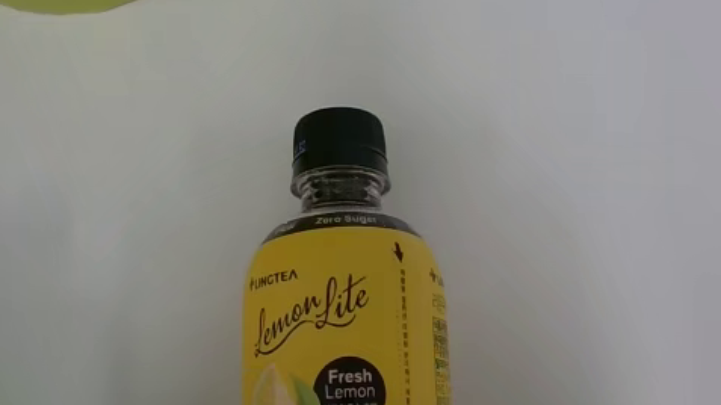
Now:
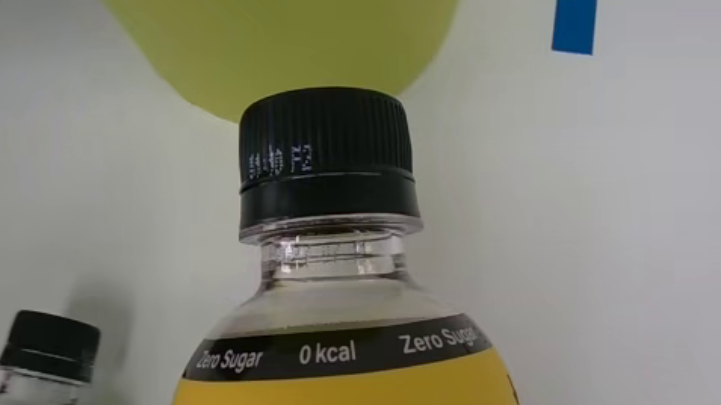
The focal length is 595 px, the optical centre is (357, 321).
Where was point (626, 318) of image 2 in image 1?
[489, 153]
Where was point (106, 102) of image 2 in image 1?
out of view
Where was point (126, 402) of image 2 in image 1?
out of view
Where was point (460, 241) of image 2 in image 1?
[306, 103]
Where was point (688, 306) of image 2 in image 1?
[551, 131]
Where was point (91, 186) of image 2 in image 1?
out of view
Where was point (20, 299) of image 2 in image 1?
out of view
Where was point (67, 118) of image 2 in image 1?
out of view
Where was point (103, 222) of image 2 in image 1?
out of view
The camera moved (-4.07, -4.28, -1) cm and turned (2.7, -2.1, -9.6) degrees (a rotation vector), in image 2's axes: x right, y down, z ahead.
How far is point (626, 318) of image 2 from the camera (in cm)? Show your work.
Same point in image 1: (489, 153)
Lens distortion: small
With the camera's turn undone = (489, 153) rotated by (-2.7, 2.1, 9.6) degrees = (534, 207)
Disparity in y = 207 - 318 = -111 px
Pixels from centre = 207 - 321 = -114 px
Depth = (focal length * move down - pixels from centre * move ahead) / disparity = (595 * (-4.28) - (-114) * (-1)) / (-111) = (-2546.6 - 114) / (-111) = -2660.6 / (-111) = 24.0 cm
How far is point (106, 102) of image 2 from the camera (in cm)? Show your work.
Same point in image 1: out of view, so can't triangulate
Depth by eye ≈ 26.5 cm
